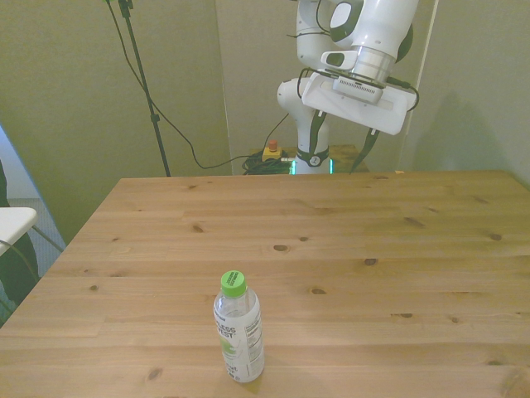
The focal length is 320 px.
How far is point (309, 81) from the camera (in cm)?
61.9
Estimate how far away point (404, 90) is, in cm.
59.1
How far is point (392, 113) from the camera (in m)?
0.59
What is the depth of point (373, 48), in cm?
55.5
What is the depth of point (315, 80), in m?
0.62
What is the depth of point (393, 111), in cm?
59.2
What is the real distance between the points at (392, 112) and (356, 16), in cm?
18.3
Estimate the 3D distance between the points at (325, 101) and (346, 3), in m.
0.18
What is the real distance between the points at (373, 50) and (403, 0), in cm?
8.3
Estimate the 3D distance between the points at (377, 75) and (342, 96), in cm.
7.1
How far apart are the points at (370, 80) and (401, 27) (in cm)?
9.4
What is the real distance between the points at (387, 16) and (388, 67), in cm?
8.1
